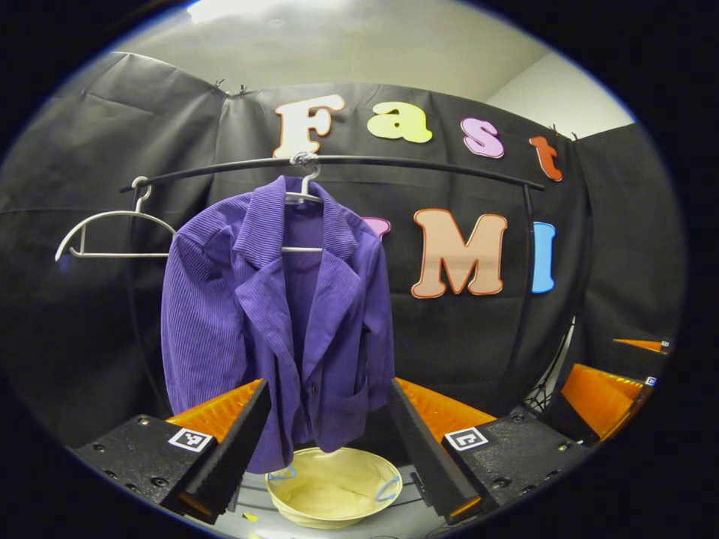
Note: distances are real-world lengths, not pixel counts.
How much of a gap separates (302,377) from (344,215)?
11.82 inches

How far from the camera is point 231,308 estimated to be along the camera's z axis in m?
0.265

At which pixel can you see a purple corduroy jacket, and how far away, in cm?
[270,314], 25.2 cm

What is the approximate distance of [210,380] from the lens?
8.65 inches

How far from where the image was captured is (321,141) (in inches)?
26.43

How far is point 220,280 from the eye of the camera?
26.2 cm

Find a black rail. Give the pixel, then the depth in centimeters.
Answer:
(375, 162), 34.7 centimeters

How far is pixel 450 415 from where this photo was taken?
0.090 meters

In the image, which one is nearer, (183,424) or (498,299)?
(183,424)

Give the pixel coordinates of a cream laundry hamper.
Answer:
[334, 486]

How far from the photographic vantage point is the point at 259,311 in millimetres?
246

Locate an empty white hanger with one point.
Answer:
[105,236]

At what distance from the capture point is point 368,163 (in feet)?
1.149

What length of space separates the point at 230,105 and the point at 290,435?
4.222 feet

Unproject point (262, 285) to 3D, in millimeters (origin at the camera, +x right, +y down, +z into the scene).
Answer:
(-110, 21, 256)

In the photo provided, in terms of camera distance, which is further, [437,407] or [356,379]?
[356,379]

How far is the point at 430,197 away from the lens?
0.640 metres

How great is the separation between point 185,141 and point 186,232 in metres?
0.622

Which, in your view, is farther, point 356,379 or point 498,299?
point 498,299

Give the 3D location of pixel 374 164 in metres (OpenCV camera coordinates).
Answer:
(0.029, -0.191, 0.351)

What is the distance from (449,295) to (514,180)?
404 mm
